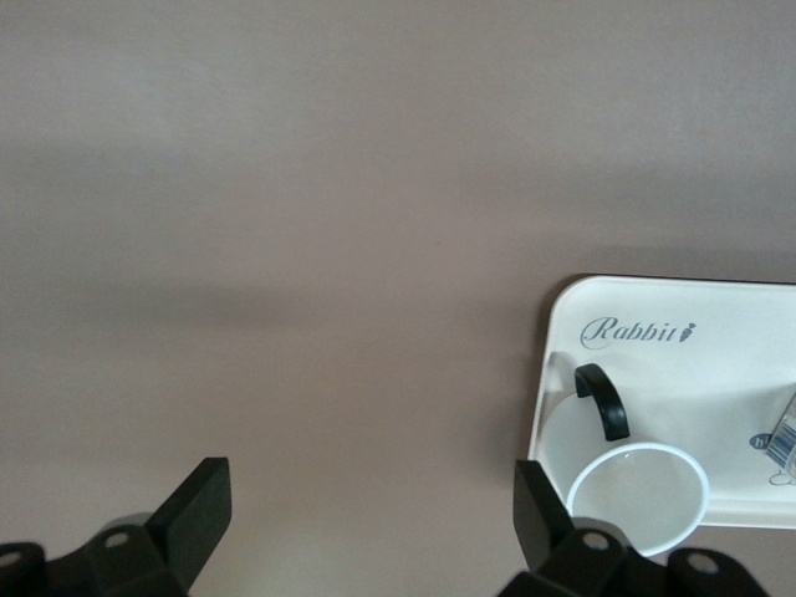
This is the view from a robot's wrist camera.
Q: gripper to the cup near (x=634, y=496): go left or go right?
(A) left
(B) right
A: (B)
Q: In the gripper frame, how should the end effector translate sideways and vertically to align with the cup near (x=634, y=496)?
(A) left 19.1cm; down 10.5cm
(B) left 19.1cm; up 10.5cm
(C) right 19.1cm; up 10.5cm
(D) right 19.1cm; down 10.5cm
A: (D)
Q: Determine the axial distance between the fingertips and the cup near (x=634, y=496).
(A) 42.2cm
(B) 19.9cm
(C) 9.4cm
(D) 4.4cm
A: (B)
